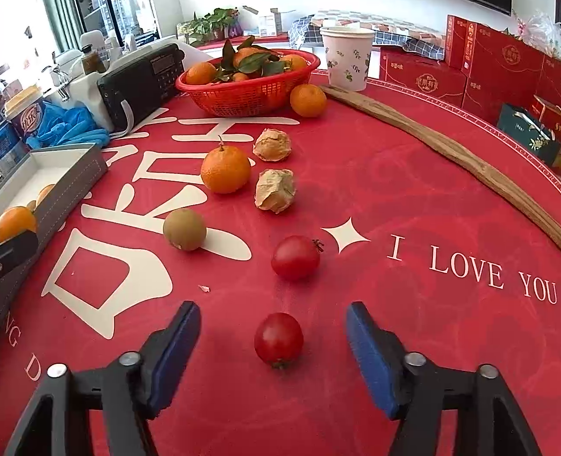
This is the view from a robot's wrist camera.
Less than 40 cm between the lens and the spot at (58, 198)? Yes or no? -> Yes.
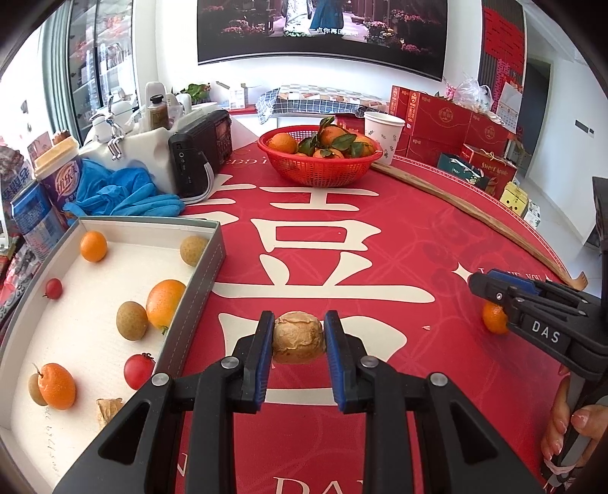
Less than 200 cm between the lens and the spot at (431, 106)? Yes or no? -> Yes.
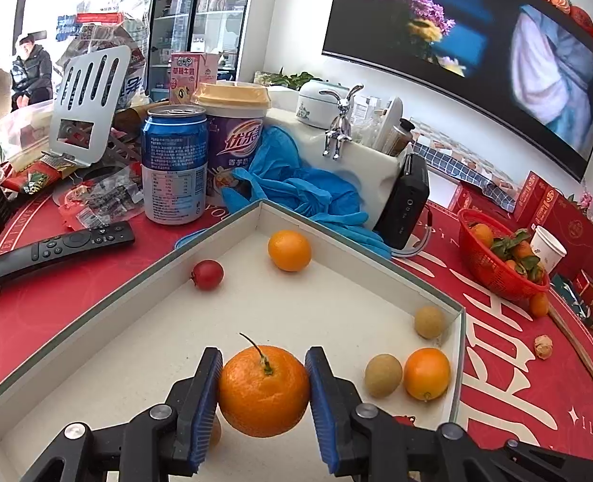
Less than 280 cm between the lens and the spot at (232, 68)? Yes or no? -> Yes.
